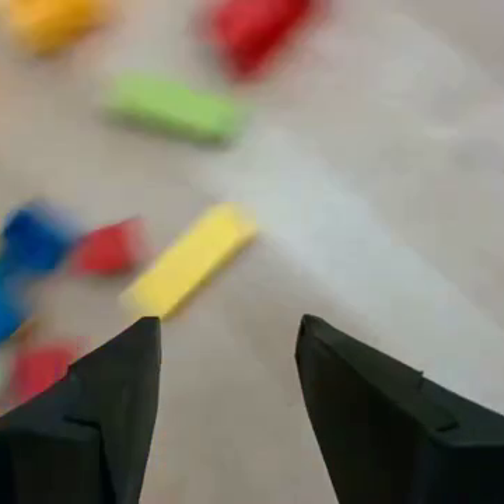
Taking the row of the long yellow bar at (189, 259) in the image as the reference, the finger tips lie below it.
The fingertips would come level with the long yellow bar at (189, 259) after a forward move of 131 millimetres.
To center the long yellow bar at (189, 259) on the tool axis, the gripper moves 10 millimetres to the left and 33 millimetres down.
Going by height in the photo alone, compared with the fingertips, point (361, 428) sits lower.
